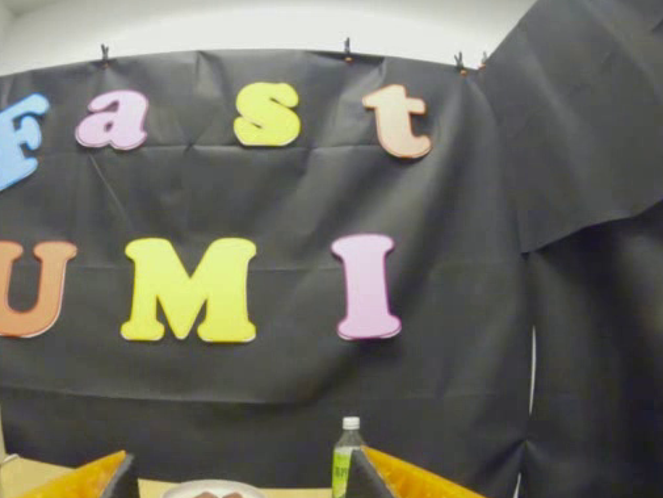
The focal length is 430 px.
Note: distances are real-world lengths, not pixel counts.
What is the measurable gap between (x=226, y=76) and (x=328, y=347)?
1.00m

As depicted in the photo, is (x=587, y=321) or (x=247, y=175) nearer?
(x=587, y=321)

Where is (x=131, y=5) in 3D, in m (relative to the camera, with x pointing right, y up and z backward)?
(-1.015, 1.649, -1.854)

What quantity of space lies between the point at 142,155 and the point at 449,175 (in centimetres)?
90.0

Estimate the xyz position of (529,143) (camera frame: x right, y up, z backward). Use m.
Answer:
(0.595, 0.354, -1.109)

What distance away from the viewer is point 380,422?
965 mm

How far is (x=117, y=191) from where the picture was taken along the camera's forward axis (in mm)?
1063

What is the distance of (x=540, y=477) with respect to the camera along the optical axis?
2.848 feet

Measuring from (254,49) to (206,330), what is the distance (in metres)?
1.07

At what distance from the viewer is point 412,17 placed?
1.99 metres

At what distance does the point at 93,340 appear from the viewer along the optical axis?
914mm

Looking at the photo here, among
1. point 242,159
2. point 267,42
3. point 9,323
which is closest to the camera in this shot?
point 9,323

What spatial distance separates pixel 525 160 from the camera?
1.13m

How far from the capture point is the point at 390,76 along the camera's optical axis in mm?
1340

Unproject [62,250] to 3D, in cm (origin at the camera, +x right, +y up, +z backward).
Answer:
(-71.1, 1.2, -95.8)

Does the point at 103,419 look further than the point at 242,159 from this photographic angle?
No

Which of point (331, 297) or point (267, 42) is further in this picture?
point (267, 42)

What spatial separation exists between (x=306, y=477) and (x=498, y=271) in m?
0.80

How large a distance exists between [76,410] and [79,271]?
0.42m

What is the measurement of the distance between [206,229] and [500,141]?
0.97 metres

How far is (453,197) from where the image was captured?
1.19 metres

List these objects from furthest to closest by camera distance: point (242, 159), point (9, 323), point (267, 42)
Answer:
point (267, 42)
point (242, 159)
point (9, 323)

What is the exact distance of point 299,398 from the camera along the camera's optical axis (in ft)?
3.16
